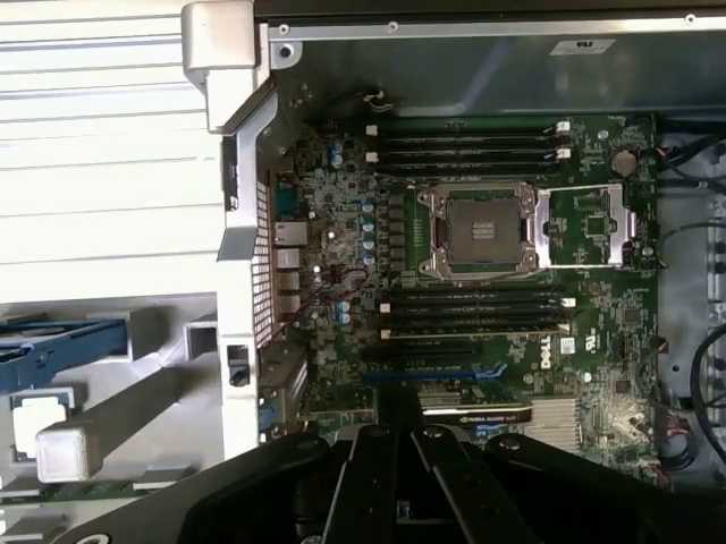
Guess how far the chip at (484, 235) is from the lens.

The camera is 35.5 cm from the chip at (484, 235).

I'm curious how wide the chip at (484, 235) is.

roughly 5.6 cm

